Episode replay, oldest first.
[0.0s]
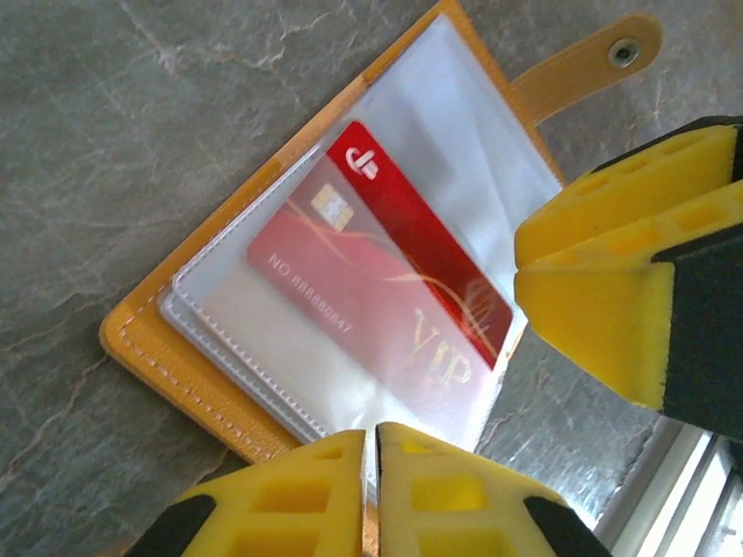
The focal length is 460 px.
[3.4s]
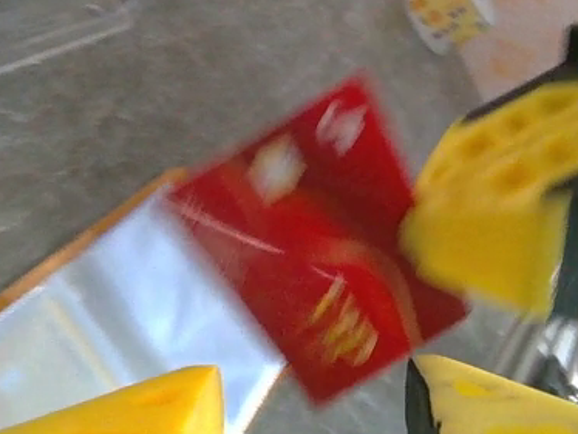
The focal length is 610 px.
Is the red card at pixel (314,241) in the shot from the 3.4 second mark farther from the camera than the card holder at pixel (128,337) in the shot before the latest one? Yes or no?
yes
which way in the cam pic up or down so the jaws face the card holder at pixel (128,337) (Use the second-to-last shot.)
up
